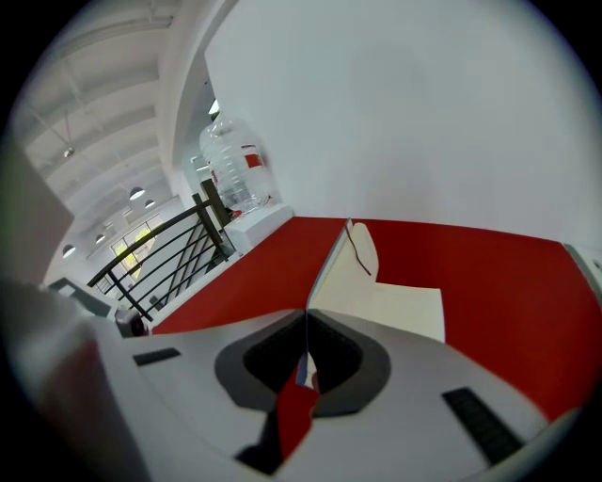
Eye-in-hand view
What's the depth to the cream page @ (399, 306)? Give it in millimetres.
206 mm.
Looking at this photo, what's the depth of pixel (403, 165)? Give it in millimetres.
343 mm.
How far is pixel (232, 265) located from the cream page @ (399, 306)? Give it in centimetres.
53.1 cm.
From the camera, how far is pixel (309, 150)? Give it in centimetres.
49.9 cm.
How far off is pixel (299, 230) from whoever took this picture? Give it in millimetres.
600 mm.
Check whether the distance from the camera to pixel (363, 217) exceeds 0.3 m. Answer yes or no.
Yes.
